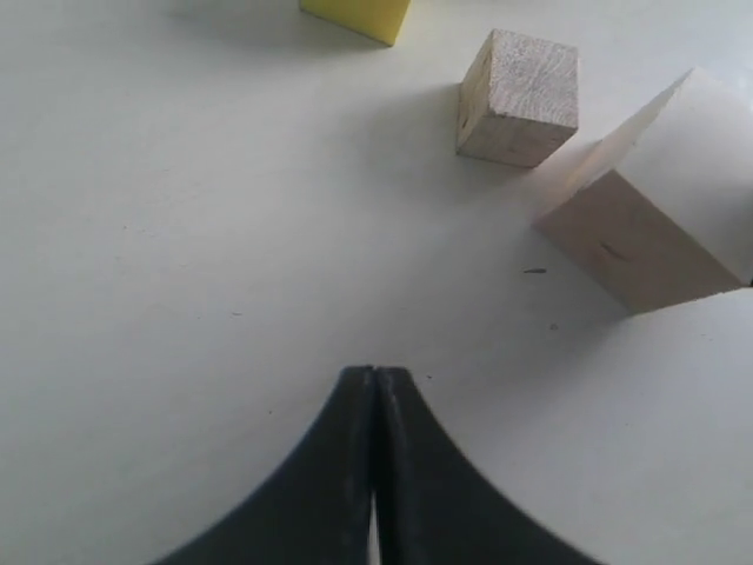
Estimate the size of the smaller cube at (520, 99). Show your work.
Actual size ≈ 6.9 cm
Edges: (507, 164), (533, 36)
Apparent size = √((533 − 507)² + (164 − 36)²) = 131 px
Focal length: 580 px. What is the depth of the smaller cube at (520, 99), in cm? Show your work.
Depth = focal length × actual size / apparent size = 580 × 6.9 / 131 = 30.5 cm
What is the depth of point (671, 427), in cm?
31.9
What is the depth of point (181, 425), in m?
0.272
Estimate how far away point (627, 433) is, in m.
0.313
